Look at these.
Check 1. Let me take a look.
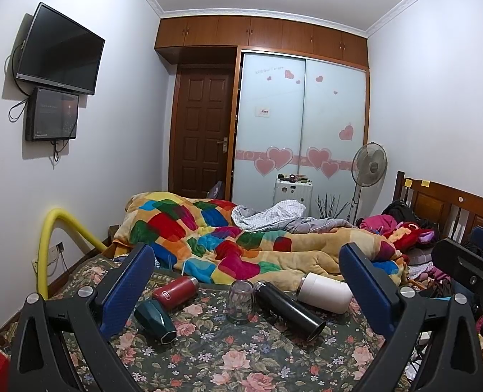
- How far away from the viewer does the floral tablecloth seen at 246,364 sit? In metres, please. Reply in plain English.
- 0.35 meters or so.
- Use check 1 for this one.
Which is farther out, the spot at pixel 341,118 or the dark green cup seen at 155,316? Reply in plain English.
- My answer is the spot at pixel 341,118.
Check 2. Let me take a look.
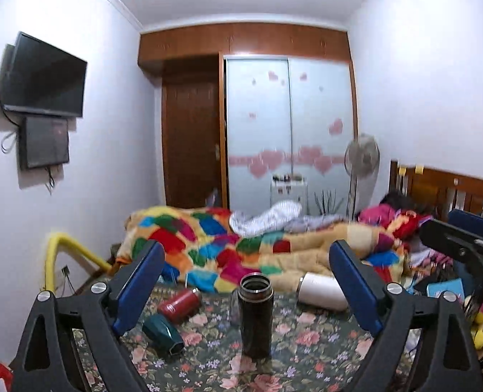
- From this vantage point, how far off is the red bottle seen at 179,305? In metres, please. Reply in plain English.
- Maybe 0.50 meters.
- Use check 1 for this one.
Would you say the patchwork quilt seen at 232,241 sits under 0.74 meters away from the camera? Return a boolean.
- false
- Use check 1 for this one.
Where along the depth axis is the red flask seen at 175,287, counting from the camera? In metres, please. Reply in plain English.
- About 0.50 meters.
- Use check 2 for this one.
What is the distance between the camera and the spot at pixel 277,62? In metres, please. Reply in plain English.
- 2.12 meters from the camera.
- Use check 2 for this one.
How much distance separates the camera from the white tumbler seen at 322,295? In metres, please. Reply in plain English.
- That's 0.49 meters.
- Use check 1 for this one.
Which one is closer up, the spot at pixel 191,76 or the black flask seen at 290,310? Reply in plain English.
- Pretty sure it's the black flask seen at 290,310.
